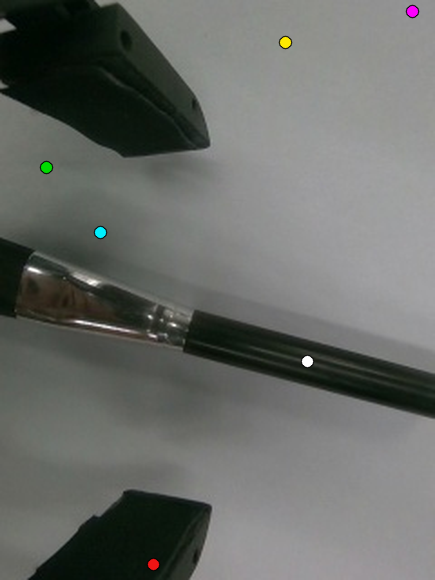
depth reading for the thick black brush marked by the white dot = 4.0 inches
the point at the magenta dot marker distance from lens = 4.1 inches
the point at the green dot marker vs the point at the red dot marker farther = The point at the green dot marker
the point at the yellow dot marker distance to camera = 4.1 inches
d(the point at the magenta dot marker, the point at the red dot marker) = 5.6 inches
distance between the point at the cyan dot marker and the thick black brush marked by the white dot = 2.6 inches
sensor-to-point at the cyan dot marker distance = 4.4 inches
